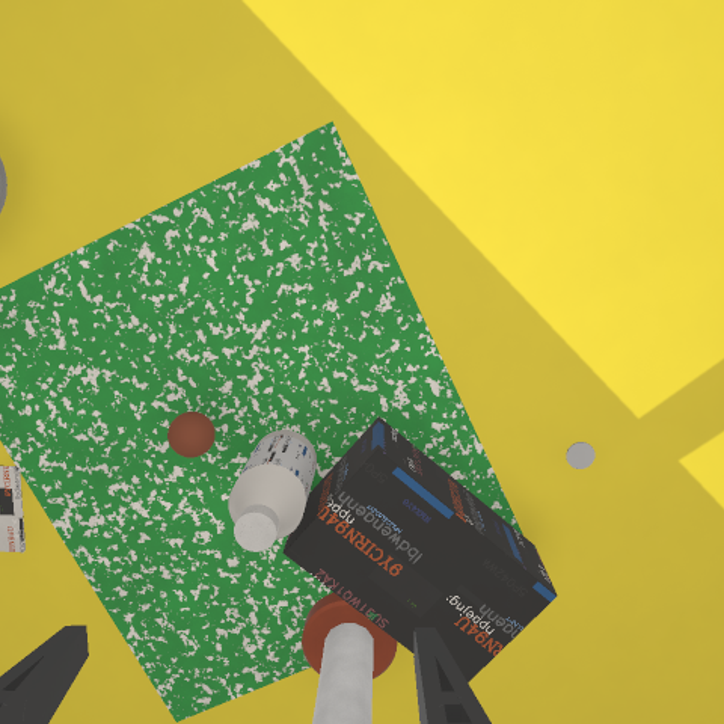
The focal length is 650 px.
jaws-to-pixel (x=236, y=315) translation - Left by 3.5 inches / up by 0.6 inches / forward by 17.3 inches
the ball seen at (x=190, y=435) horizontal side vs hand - Left
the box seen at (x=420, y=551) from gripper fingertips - 15.5 inches
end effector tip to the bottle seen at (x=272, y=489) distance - 13.7 inches
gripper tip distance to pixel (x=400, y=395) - 17.4 inches
